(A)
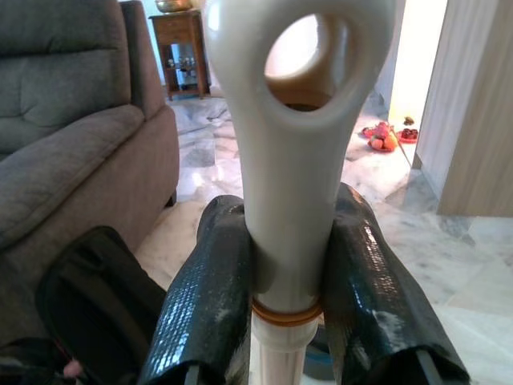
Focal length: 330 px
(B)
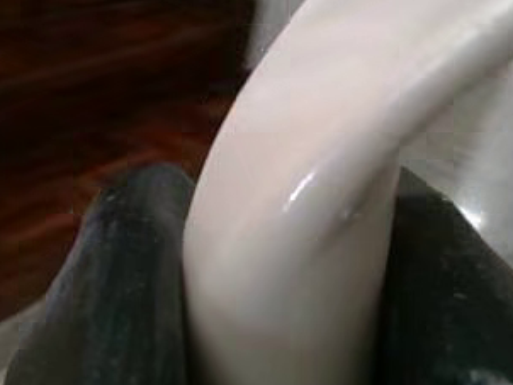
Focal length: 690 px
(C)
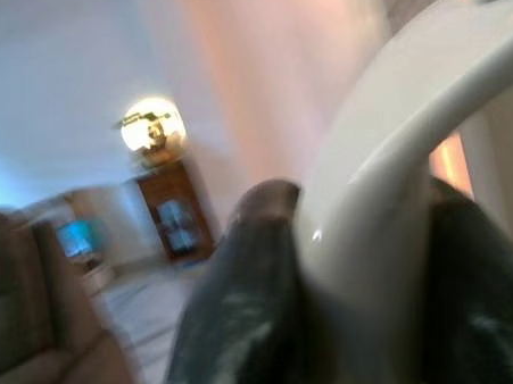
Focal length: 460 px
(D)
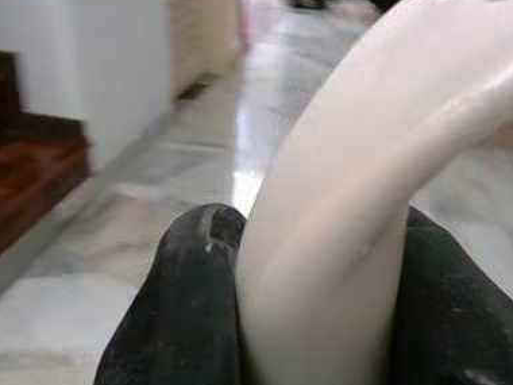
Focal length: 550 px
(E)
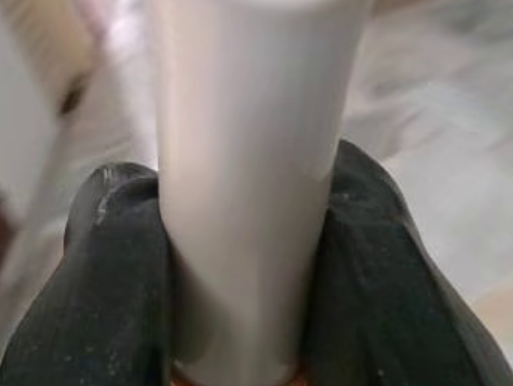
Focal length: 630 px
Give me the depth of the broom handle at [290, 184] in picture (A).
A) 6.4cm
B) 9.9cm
A
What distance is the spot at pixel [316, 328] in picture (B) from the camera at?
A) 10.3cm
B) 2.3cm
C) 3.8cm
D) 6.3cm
D
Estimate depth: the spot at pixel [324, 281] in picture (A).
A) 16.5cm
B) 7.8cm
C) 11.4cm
B
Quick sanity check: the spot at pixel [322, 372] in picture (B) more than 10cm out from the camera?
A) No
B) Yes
A
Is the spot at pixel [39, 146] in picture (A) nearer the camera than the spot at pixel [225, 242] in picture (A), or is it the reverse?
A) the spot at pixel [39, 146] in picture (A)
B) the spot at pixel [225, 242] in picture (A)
B
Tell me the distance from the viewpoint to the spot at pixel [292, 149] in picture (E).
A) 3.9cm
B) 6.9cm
B
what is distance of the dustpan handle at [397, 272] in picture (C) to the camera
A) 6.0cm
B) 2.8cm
A
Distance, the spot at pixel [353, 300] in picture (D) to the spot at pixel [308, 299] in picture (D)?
0.5cm
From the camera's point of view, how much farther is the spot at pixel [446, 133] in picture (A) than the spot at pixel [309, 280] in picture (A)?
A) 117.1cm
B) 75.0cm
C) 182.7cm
A
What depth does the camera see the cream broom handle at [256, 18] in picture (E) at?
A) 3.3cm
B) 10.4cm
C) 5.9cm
C
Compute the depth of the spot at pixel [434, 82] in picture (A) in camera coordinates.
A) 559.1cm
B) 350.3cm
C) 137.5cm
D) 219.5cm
C
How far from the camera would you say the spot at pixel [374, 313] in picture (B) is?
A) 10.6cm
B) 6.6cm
B
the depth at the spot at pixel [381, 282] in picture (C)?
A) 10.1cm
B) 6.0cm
B
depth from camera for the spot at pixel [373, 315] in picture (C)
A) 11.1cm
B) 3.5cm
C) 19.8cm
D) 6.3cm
D
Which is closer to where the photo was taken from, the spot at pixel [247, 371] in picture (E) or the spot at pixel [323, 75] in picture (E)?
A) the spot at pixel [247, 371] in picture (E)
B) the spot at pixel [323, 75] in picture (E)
B
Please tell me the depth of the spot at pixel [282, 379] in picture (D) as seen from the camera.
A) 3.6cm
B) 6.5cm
B
